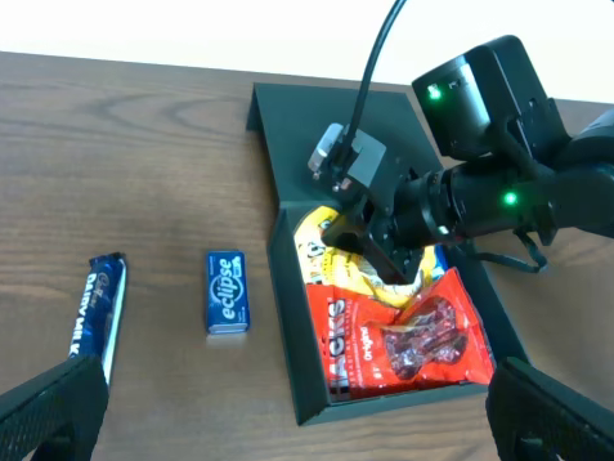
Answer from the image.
Relative to the camera, the spot at (x=36, y=70) sits at a depth of 20 inches.
Relative to the camera, the spot at (x=58, y=40) sits at a depth of 21 inches.
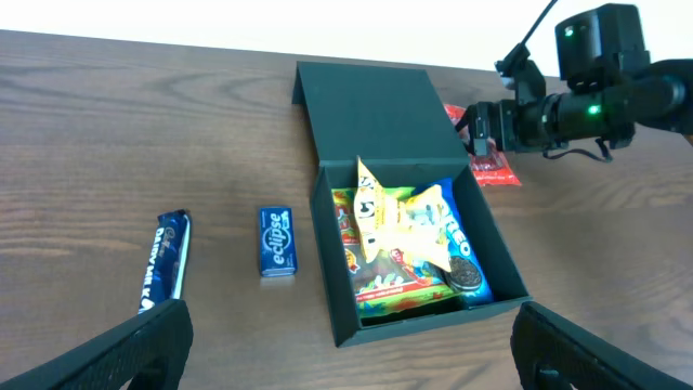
Relative to the camera, the spot at (x=513, y=30) sits at a depth of 27 inches.
Relative to the camera, the spot at (x=171, y=360) sits at a depth of 3 inches.
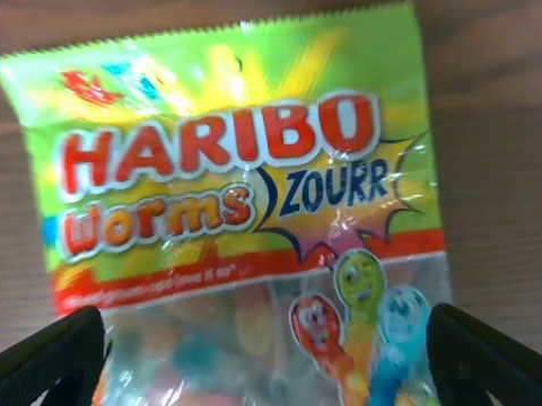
Relative to the camera, the spot at (x=55, y=341) sits at a depth of 3 inches.
Relative to the camera, the spot at (x=307, y=363) sits at a depth of 5 inches.
